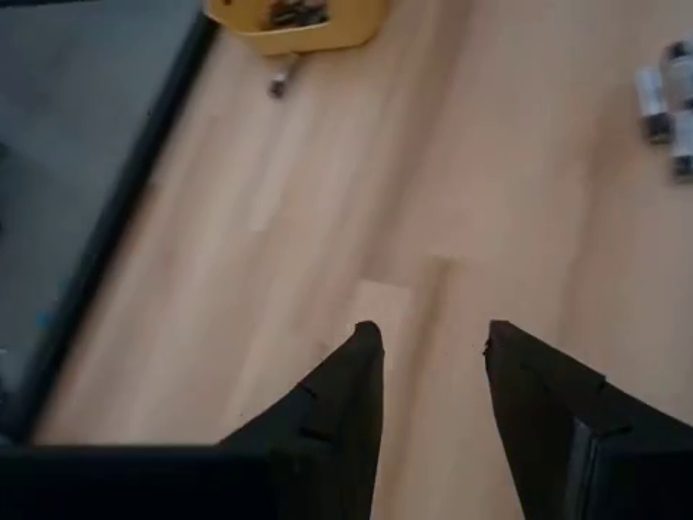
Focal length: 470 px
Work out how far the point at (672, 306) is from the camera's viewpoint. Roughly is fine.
I'd say 24 cm.
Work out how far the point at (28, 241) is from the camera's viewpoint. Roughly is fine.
I'd say 203 cm.
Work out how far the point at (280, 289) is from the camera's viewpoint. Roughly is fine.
I'd say 36 cm.
